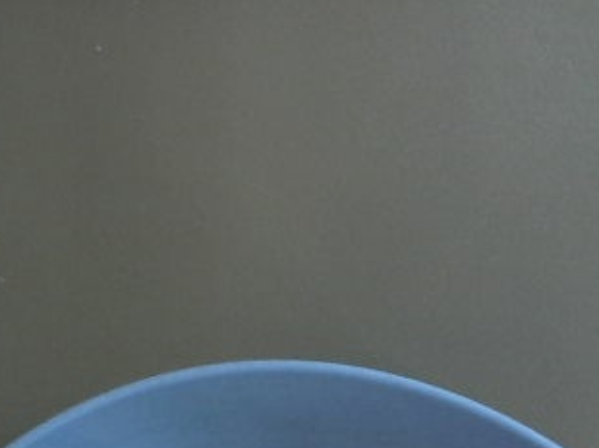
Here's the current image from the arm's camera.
1. Of the spot at <151, 410> and the spot at <576, 126>, which is a longer way from the camera?
a) the spot at <151, 410>
b) the spot at <576, 126>
b) the spot at <576, 126>
2. From this vantage point, how far off is the spot at <348, 319>?
a) 0.250 metres
b) 0.403 metres
a) 0.250 metres
3. Give the depth of the spot at <0, 53> relative to the camera.
a) 0.276 metres
b) 0.533 metres
a) 0.276 metres
4. How far back from the lens is the spot at <16, 296>?
a) 0.253 metres
b) 0.096 metres
c) 0.156 metres
d) 0.409 metres
a) 0.253 metres
5. Estimate the camera's range to the spot at <462, 134>.
a) 0.266 metres
b) 0.140 metres
a) 0.266 metres
6. How far is the spot at <114, 192> from where the picture was taken?
a) 0.262 metres
b) 0.371 metres
a) 0.262 metres
